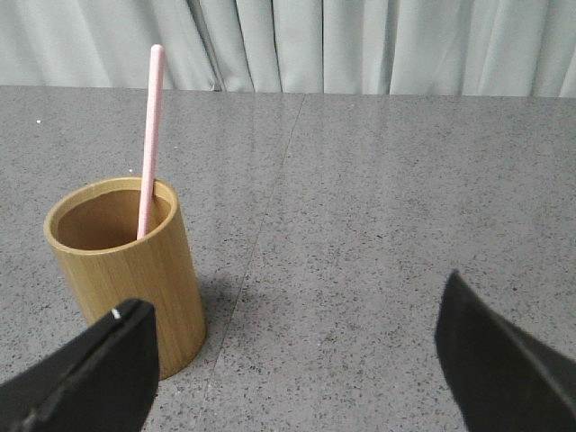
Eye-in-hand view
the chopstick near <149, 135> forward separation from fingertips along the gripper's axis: 0.203 m
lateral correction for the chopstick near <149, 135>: left: 0.097 m
